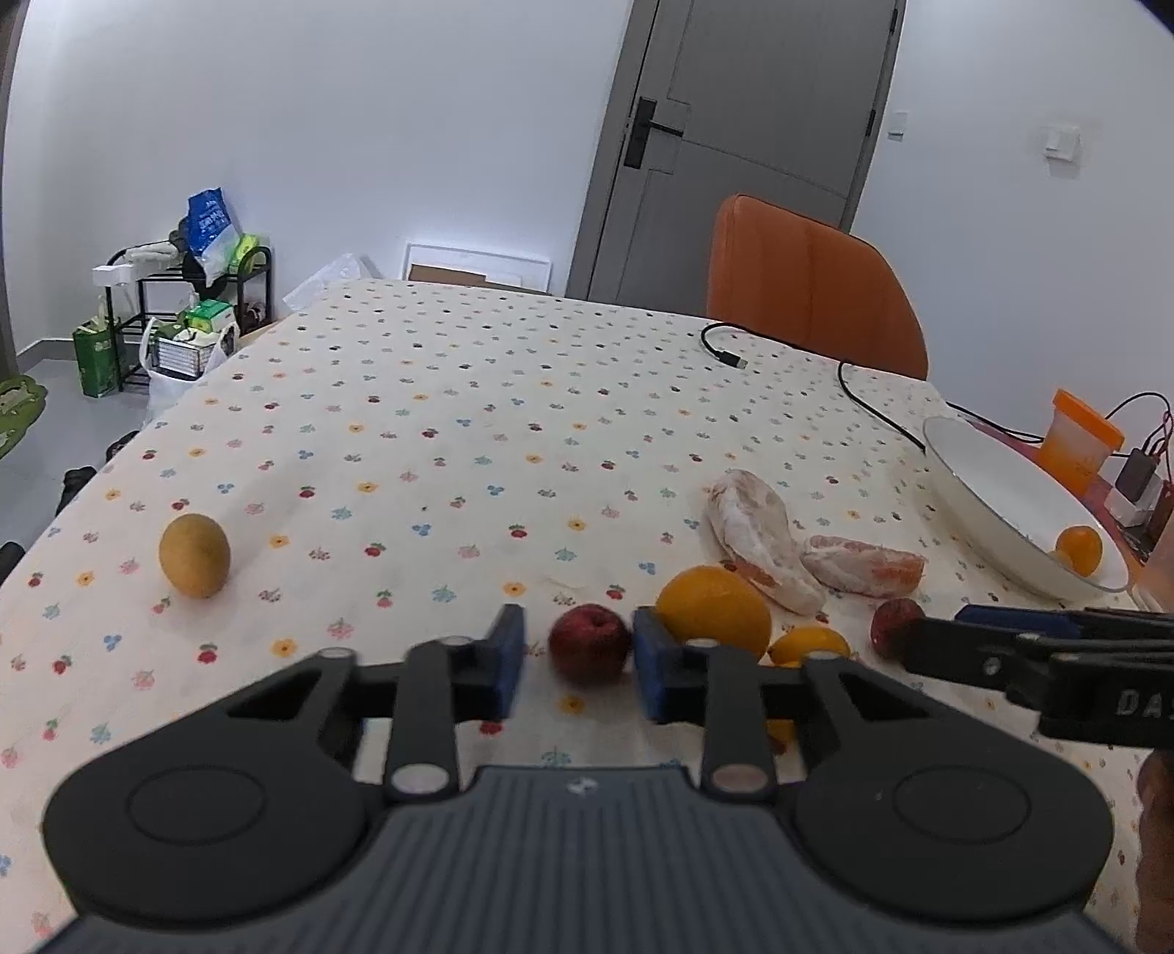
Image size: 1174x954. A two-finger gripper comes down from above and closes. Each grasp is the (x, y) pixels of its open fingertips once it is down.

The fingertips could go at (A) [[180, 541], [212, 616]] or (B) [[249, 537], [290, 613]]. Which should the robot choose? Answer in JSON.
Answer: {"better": "A", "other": "slips"}

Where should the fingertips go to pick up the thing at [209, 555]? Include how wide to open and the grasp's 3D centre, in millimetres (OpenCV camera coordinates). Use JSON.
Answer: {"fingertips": [[141, 593], [260, 550]], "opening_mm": 49, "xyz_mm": [-132, 28, 153]}

